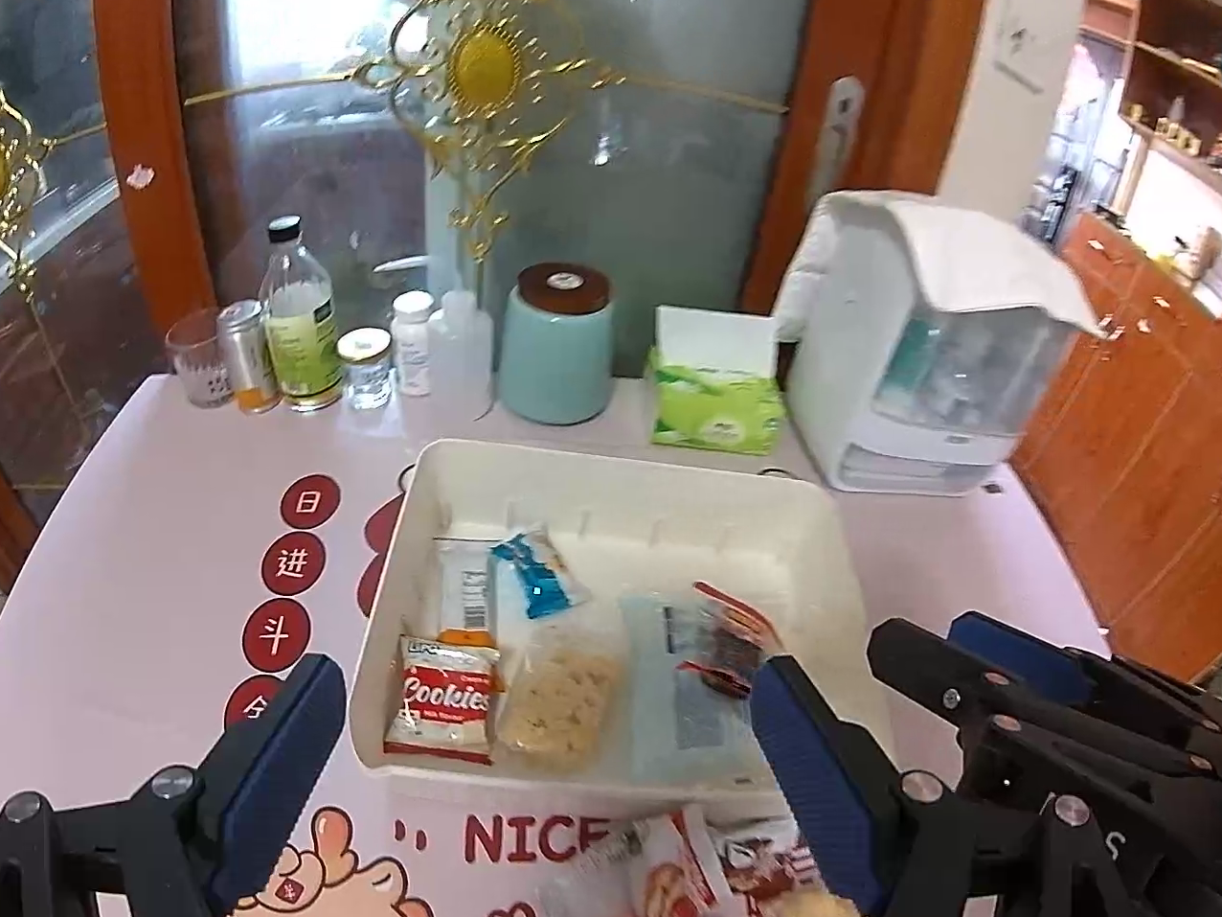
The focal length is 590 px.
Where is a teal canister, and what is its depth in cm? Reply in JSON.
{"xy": [557, 326], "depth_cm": 49.4}
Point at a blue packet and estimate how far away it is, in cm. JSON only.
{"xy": [542, 573], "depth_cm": 42.9}
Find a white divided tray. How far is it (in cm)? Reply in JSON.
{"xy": [632, 525], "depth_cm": 46.7}
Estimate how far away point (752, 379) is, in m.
0.540
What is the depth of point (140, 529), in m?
0.450
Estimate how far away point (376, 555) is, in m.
0.457
